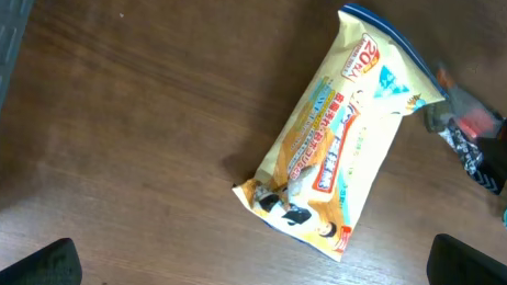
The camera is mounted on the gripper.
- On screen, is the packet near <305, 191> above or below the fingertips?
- above
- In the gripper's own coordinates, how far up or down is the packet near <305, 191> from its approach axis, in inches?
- down by 4.0 inches
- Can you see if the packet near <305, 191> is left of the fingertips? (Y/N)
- N
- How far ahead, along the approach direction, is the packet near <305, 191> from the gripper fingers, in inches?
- 6.8 inches
